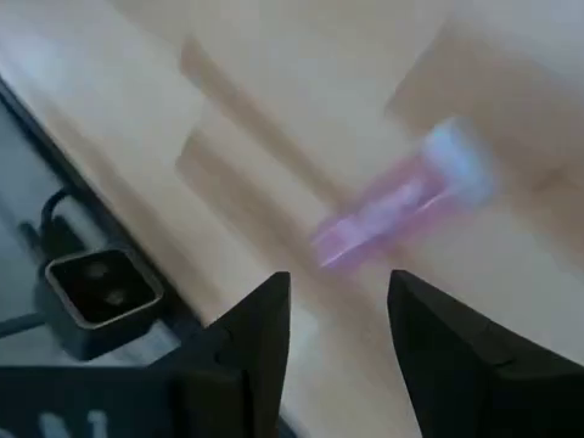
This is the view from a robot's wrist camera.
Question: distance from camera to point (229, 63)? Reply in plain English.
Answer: The distance from the camera to point (229, 63) is 6.9 in.

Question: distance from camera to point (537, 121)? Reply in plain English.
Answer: The distance from the camera to point (537, 121) is 4.6 in.

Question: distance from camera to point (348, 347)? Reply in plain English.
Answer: The distance from the camera to point (348, 347) is 6.6 in.

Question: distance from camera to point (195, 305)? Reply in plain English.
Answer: The distance from the camera to point (195, 305) is 8.4 in.

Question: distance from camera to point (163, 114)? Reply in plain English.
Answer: The distance from the camera to point (163, 114) is 7.9 in.

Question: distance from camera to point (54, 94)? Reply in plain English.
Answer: The distance from the camera to point (54, 94) is 9.8 in.

